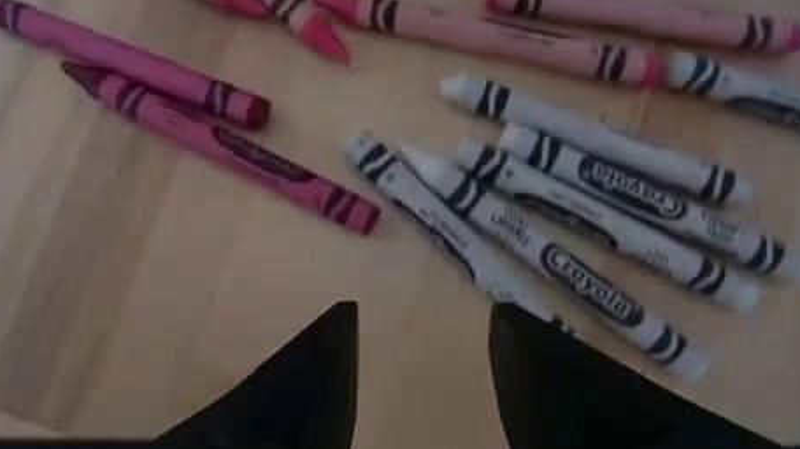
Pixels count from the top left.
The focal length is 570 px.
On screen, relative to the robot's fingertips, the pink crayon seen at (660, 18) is higher.
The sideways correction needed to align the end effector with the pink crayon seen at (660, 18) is 6.5cm to the right.
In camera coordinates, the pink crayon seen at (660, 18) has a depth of 15.0cm.
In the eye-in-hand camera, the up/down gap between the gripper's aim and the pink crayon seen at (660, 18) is 5.8cm up.
